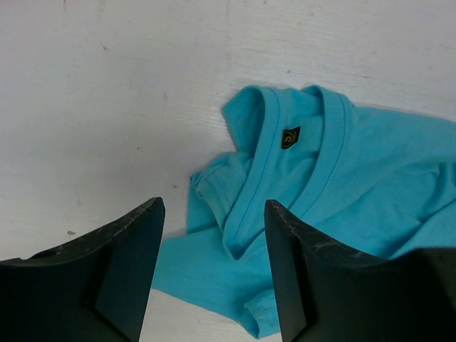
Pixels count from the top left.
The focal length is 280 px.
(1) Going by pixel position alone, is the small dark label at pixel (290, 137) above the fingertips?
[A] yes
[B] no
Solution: [A]
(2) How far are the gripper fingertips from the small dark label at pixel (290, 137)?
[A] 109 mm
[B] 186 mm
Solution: [A]
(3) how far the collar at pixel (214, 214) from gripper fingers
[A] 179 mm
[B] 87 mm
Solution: [B]
